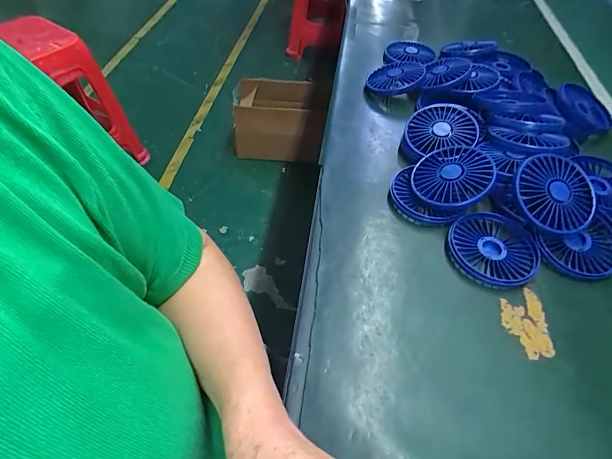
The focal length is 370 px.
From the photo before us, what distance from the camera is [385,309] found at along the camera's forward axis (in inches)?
13.52

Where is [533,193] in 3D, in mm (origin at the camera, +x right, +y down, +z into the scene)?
(236, -38, 382)

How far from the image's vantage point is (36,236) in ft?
0.55

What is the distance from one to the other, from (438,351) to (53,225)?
0.976 feet

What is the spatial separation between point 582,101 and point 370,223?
38.0 cm

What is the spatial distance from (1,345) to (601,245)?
19.26 inches

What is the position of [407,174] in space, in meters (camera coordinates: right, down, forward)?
(0.122, -0.066, 0.440)

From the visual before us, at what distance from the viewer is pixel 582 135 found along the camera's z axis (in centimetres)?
50.4

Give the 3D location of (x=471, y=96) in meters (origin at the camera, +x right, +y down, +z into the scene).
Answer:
(0.233, -0.187, 0.517)

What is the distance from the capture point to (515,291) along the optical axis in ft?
1.17

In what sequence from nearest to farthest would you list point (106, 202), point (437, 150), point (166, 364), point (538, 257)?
1. point (106, 202)
2. point (166, 364)
3. point (538, 257)
4. point (437, 150)

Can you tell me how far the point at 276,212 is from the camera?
1.33 m

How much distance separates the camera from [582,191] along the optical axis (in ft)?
1.25

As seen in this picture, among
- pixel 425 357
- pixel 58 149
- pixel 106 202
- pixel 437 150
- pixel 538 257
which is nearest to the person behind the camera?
pixel 58 149

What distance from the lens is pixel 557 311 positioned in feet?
1.14

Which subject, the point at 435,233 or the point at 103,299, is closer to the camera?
the point at 103,299

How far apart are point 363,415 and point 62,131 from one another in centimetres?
27.7

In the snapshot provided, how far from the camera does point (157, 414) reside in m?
0.22

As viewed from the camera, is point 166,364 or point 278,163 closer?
point 166,364

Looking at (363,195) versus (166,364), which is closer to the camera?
(166,364)

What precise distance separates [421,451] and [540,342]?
0.485ft

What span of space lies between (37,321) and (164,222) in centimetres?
12.2

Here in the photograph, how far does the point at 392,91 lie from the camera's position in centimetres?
54.9
